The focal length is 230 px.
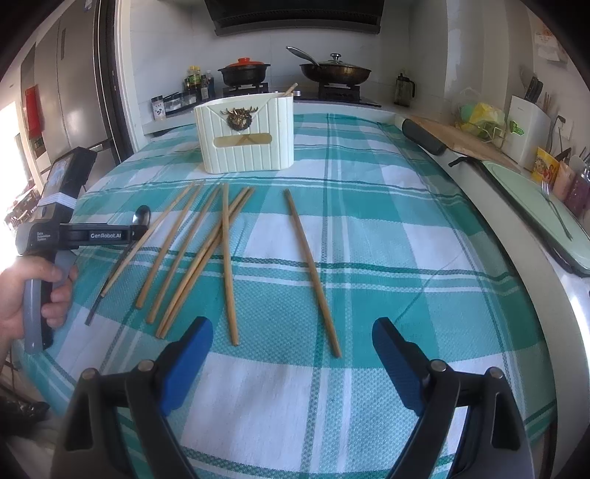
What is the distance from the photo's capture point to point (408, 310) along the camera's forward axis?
0.170 meters

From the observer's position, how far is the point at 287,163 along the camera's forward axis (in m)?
0.356

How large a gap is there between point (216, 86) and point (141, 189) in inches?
44.52

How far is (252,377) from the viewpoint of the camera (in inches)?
5.35

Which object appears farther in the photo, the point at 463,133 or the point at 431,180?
the point at 463,133

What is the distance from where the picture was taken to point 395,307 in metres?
0.173

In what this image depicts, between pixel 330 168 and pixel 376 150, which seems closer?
pixel 330 168

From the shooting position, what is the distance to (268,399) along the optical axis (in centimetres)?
12.5

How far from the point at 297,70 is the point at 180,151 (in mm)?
960

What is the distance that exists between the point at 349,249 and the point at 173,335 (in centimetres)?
18.0

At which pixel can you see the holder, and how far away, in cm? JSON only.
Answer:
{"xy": [245, 134], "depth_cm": 31.3}

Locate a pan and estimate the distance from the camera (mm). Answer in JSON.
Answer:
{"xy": [333, 72], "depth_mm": 677}

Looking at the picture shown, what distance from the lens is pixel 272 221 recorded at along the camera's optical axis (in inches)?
10.17

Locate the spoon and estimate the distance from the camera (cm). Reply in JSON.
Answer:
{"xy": [142, 216], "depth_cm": 25.0}

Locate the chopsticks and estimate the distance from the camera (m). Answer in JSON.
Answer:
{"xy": [226, 265], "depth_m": 0.202}

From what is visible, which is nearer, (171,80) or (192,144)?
(192,144)

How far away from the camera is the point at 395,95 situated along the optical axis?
901 mm

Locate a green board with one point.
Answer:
[534,206]

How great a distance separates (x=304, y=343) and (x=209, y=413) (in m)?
0.085

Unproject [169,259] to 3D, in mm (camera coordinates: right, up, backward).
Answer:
(-130, -4, -217)

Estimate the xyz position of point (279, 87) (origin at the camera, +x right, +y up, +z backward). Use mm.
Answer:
(-69, 960, -1042)

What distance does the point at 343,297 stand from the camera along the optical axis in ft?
0.601

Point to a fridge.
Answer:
[66,92]
